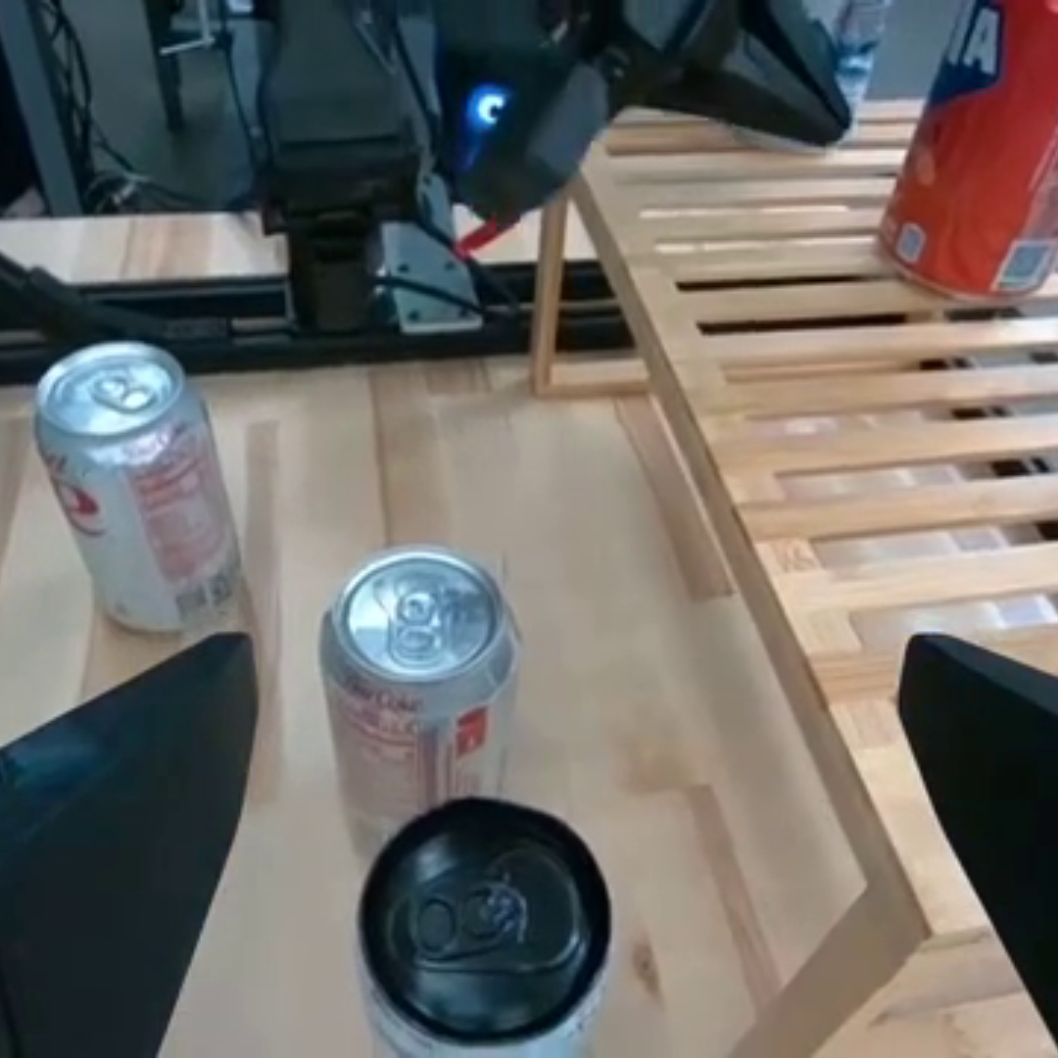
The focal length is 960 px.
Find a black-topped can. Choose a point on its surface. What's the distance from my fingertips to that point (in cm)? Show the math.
Where the fingertips would meet: pixel (610, 685), depth: about 10.9 cm
Black-topped can: pixel (483, 927), depth: about 20.2 cm
Ahead = object depth - fingertip depth = 20.2 - 10.9 = 9.3 cm
Right of the fingertips: about -1.8 cm
Down from the fingertips: about 6.7 cm
Total distance = sqrt(ahead^2 + right^2 + down^2) = sqrt(9.3^2 + (-1.8)^2 + 6.7^2) = 11.6 cm
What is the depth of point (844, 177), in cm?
42.5
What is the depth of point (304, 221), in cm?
52.3
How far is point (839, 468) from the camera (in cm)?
29.4
